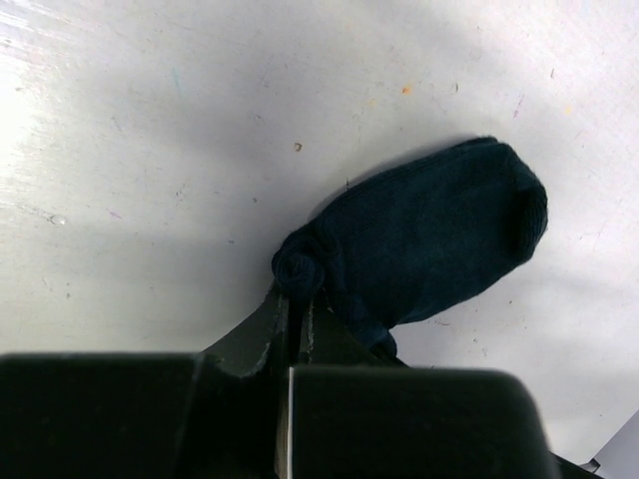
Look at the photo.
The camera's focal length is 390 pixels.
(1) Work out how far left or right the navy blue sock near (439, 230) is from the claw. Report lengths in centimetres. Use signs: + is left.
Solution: -5.8
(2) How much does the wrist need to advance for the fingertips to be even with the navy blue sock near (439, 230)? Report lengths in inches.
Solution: 1.2
